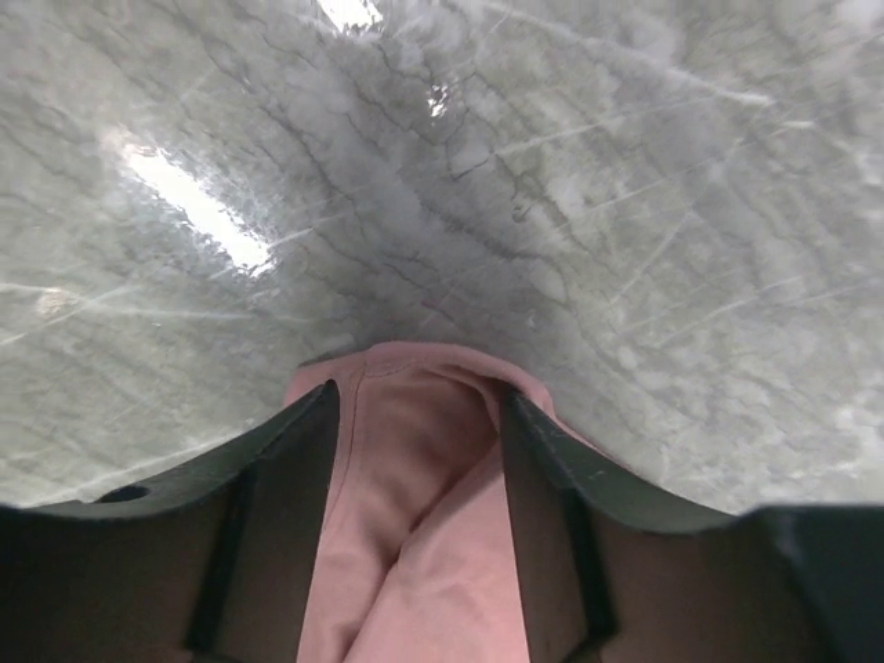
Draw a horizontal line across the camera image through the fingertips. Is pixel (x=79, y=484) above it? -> No
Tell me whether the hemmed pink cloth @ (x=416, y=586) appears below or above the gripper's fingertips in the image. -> Below
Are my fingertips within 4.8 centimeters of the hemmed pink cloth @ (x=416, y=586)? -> No
